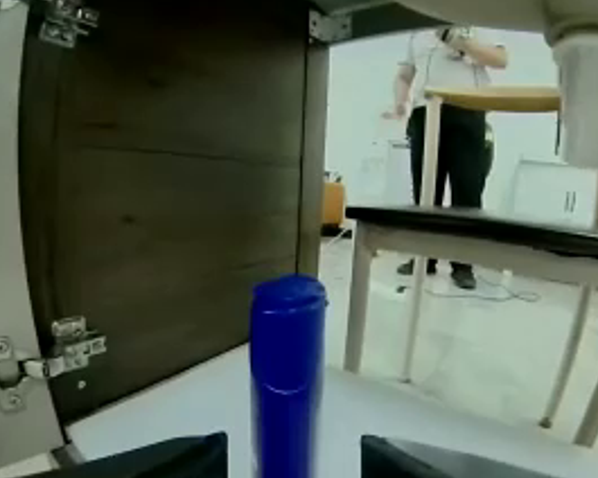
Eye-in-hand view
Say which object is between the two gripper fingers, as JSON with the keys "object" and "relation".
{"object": "blue cylindrical object with a cap", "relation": "between the gripper fingers"}
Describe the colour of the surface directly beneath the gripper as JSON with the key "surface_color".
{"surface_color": "white"}
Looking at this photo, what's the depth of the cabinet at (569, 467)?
8.3 in.
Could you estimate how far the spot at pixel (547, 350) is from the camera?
36.5 in.
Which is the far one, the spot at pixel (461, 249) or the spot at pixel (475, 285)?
The spot at pixel (475, 285).
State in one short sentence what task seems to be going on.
A gripper seems to be picking up or placing a blue marker-like object by an open cabinet door.
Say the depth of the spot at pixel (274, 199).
18.9 in.
